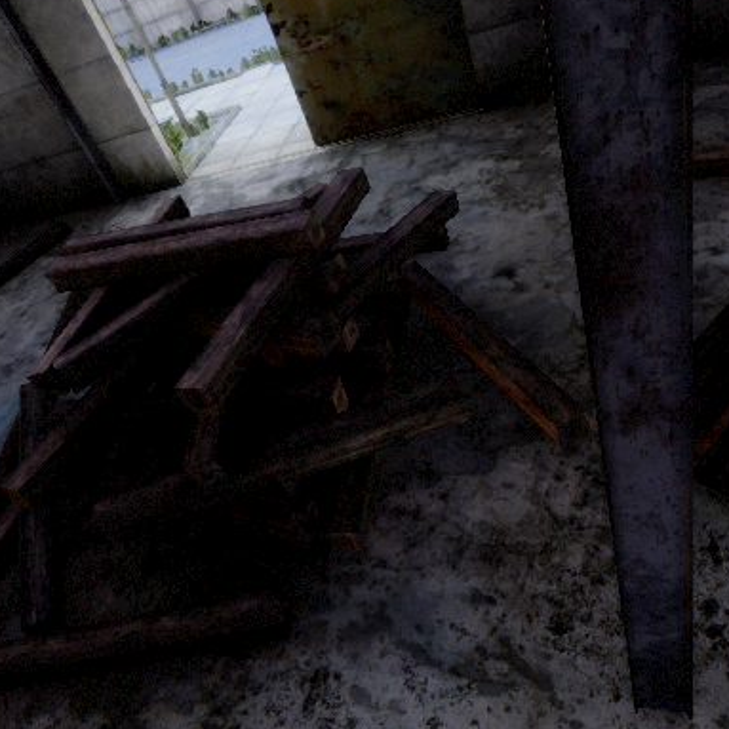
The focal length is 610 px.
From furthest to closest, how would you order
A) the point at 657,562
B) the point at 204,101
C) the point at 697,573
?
1. the point at 204,101
2. the point at 697,573
3. the point at 657,562

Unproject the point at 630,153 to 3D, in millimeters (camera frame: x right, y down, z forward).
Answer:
(571, -462, 1315)

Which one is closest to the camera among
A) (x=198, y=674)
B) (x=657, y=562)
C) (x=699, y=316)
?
(x=657, y=562)

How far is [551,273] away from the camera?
600cm

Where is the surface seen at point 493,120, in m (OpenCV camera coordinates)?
(1.90, -3.65, 8.86)

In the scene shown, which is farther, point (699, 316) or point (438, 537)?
point (699, 316)

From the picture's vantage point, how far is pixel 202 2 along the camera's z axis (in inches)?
946

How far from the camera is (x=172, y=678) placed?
4.21 metres

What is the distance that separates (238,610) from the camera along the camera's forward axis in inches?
164

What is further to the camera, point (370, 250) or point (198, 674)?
point (370, 250)

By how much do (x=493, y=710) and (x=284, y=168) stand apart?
8.60m

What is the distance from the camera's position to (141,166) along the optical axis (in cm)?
1083

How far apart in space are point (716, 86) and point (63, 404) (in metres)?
8.33

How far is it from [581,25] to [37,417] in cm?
614

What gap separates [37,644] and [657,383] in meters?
4.57

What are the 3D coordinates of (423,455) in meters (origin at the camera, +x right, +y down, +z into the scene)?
(0.45, 0.68, 4.89)

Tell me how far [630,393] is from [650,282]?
400mm

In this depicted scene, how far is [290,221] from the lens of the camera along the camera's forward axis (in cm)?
421

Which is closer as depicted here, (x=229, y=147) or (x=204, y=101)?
(x=229, y=147)

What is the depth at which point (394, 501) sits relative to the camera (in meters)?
4.67

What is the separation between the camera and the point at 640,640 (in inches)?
113

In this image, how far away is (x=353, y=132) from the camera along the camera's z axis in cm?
995

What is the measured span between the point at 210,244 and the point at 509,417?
2.67m
